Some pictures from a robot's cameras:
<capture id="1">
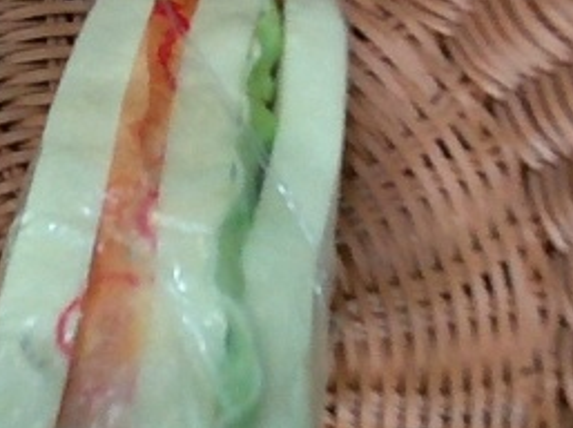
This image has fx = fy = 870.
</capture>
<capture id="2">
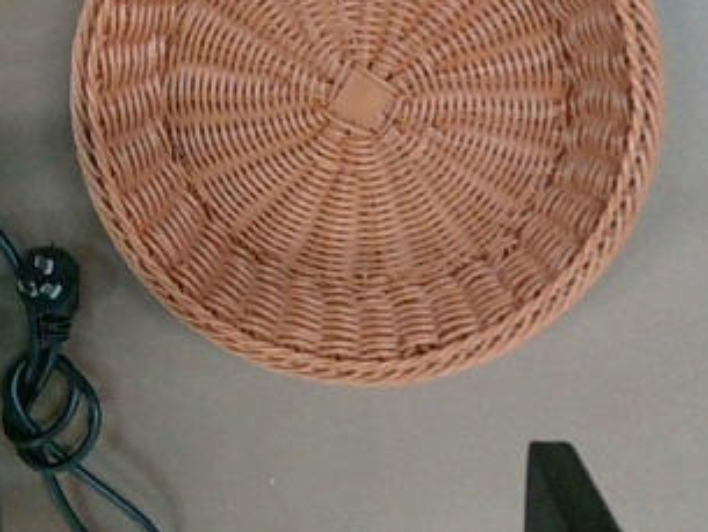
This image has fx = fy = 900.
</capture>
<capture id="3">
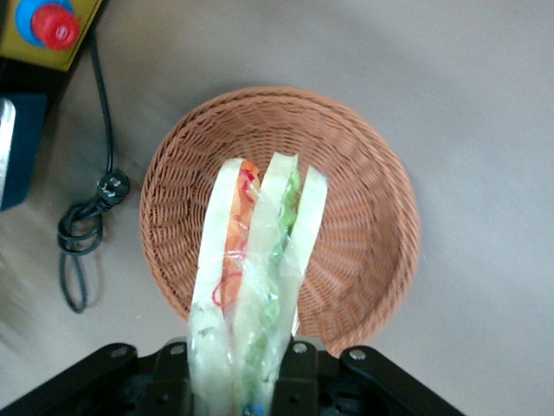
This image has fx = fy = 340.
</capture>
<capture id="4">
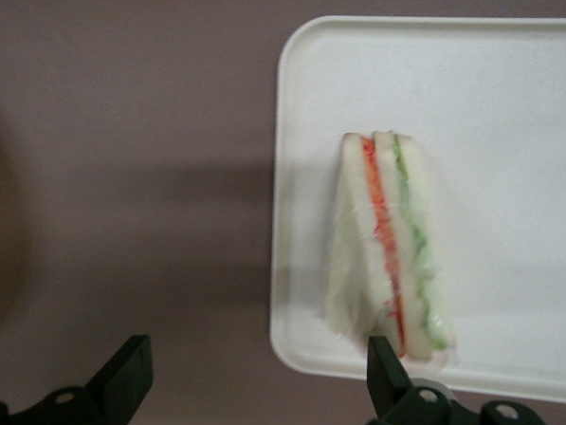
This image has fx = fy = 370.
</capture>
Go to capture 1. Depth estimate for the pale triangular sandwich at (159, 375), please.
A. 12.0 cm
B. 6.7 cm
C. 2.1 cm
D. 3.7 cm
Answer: A
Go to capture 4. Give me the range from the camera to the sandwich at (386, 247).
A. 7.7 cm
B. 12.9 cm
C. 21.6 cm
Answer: C
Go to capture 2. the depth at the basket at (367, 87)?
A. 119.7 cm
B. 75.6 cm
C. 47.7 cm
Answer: C
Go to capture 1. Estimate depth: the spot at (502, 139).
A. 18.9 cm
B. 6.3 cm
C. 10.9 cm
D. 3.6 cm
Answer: A
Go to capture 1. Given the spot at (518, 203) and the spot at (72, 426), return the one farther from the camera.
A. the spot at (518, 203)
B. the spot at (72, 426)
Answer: A
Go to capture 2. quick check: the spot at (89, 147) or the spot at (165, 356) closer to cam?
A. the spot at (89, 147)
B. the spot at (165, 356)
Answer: A
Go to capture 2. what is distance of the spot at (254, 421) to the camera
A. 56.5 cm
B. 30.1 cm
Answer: A
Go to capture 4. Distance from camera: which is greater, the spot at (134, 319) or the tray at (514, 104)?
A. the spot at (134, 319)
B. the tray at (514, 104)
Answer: A
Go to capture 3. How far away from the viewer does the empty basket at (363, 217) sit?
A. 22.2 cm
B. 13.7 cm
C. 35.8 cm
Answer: C
